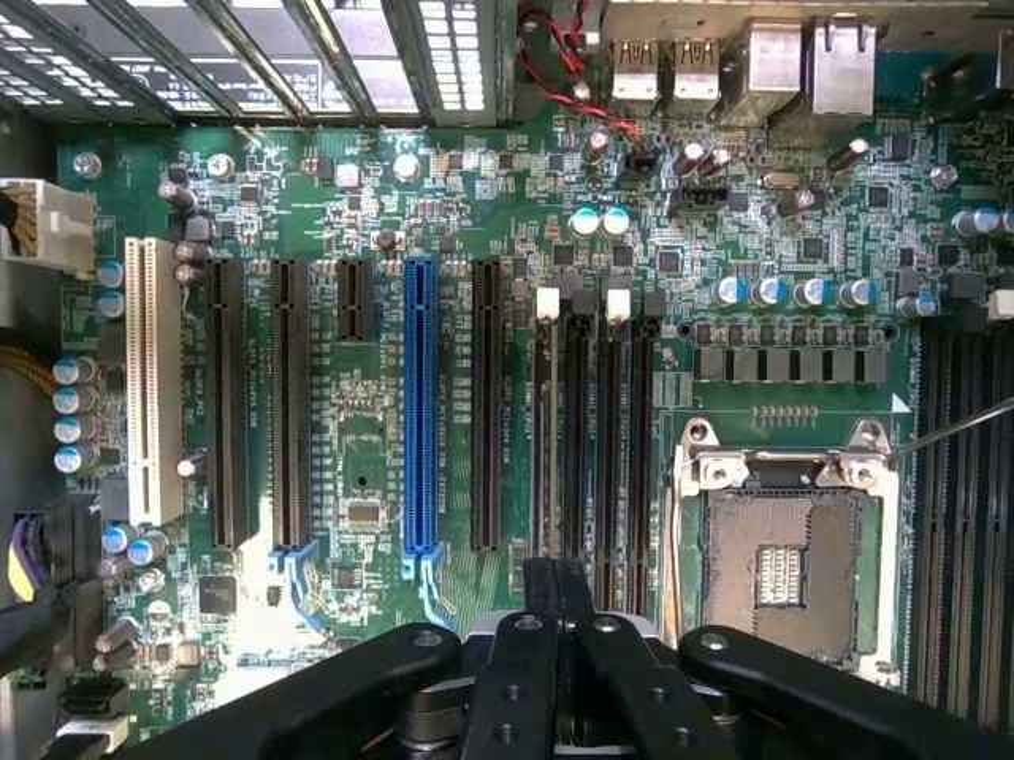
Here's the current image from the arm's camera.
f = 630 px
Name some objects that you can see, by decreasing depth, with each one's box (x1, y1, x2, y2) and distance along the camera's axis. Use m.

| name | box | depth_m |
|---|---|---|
| green motherboard | [59, 92, 1006, 741] | 0.198 |
| red wire | [518, 0, 640, 141] | 0.169 |

